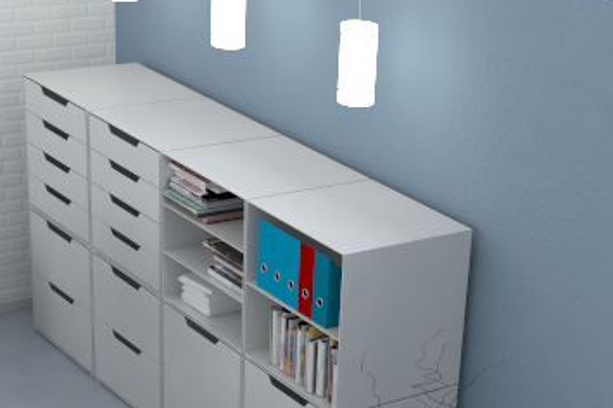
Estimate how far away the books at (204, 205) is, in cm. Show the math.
Endpoints: (165, 200), (244, 208)
Actual span ~ 28.9 cm
Span in pixels = sqrt((244 - 165)**2 + (208 - 200)**2) = 79 px
Focal length ~ 1530 px
Depth = focal length * actual span / span in pixels = 1530 * 28.9 / 79 = 559.7 cm
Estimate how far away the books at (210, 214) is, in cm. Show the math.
Endpoints: (167, 206), (244, 206)
Actual span ~ 28.4 cm
Span in pixels = 244 - 167 = 77 px
Depth = focal length * actual span / span in pixels = 1530 * 28.4 / 77 = 564.3 cm
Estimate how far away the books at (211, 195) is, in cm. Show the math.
Endpoints: (164, 195), (243, 201)
Actual span ~ 28.8 cm
Span in pixels = sqrt((243 - 164)**2 + (201 - 195)**2) = 79 px
Depth = focal length * actual span / span in pixels = 1530 * 28.8 / 79 = 557.8 cm
